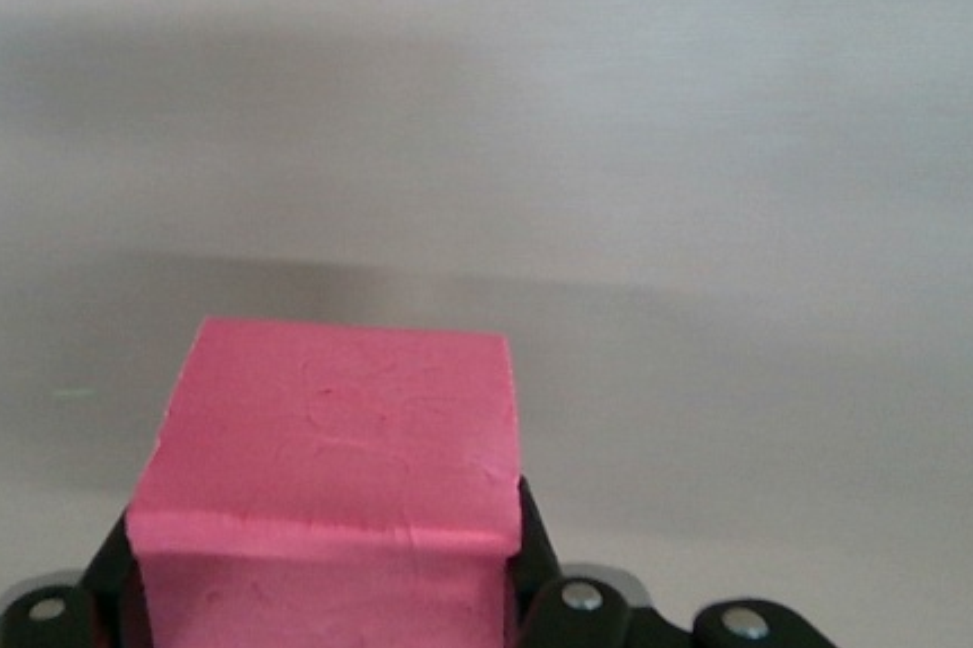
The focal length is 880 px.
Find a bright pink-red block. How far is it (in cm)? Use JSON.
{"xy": [323, 520], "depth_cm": 12.3}
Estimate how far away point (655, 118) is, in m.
0.24
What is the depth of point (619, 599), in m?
0.11
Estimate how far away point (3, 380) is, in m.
0.26
